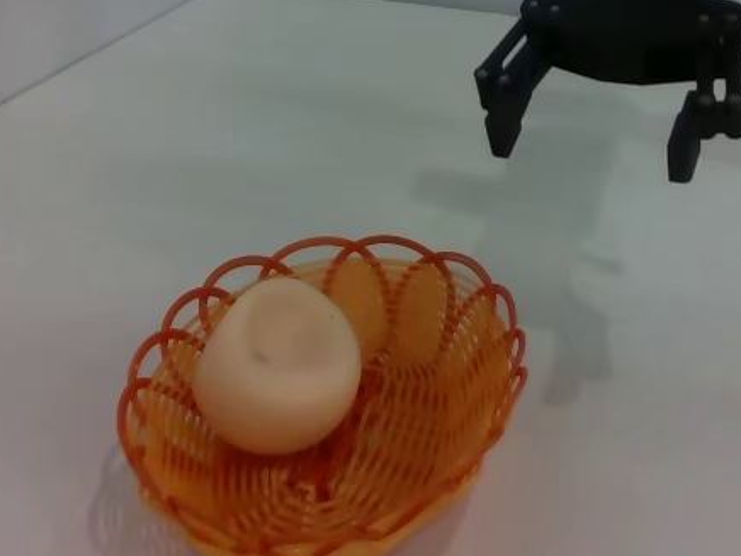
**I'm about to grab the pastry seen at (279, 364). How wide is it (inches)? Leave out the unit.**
2.2

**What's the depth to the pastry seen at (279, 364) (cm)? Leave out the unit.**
35.2

